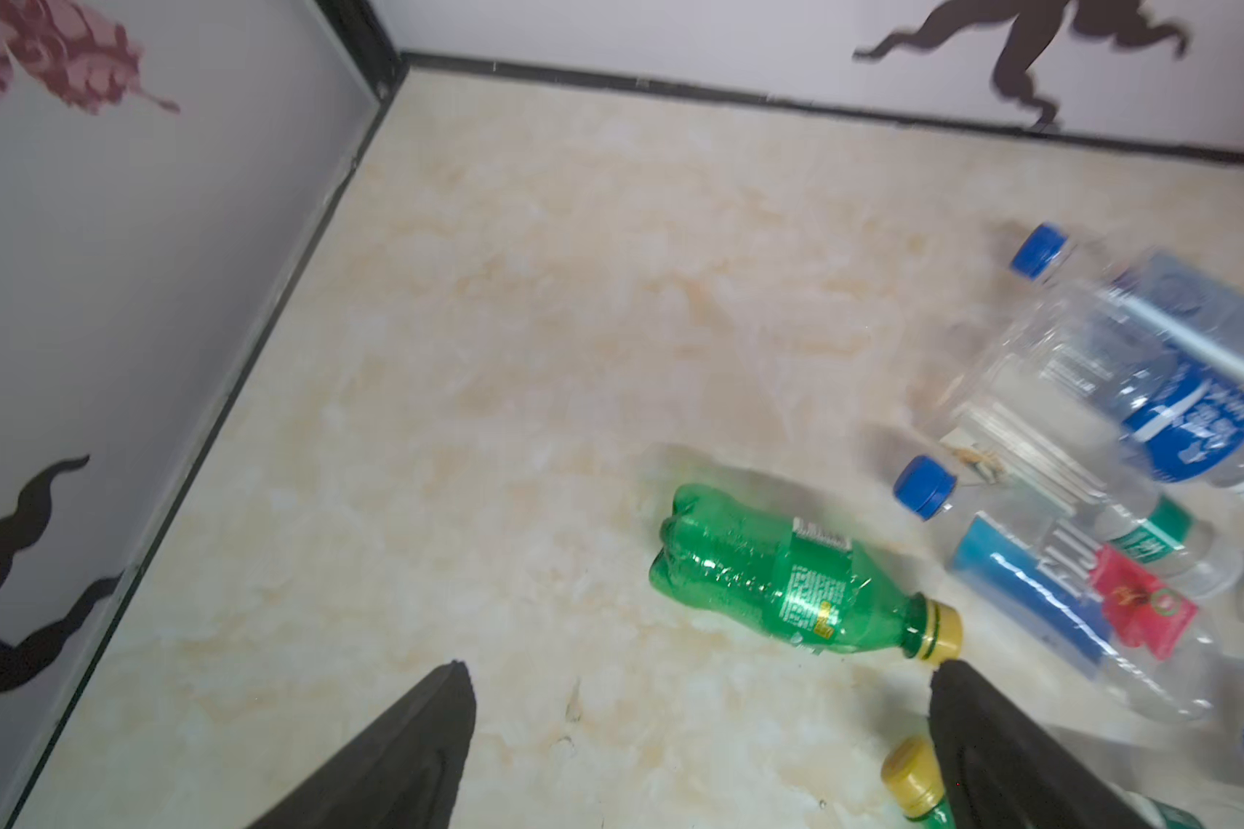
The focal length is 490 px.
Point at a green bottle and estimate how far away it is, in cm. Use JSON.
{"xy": [763, 568], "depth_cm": 24.7}
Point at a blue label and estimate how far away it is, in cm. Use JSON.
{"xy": [1194, 422], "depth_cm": 26.6}
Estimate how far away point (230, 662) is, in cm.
29.0
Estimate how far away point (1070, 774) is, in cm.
6.6
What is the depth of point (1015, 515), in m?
0.26
